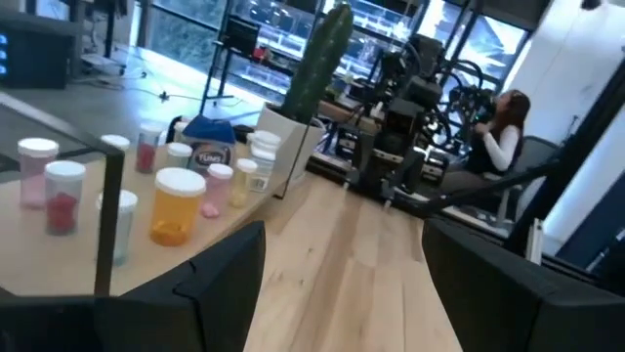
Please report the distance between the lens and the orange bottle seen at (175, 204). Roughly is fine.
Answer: The camera is 11 in from the orange bottle seen at (175, 204).
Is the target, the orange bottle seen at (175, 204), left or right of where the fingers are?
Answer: Pretty sure it's left.
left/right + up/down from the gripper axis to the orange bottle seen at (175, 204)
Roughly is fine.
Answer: The in-plane displacement from the gripper axis to the orange bottle seen at (175, 204) amounts to 6 in left and 3 in down.
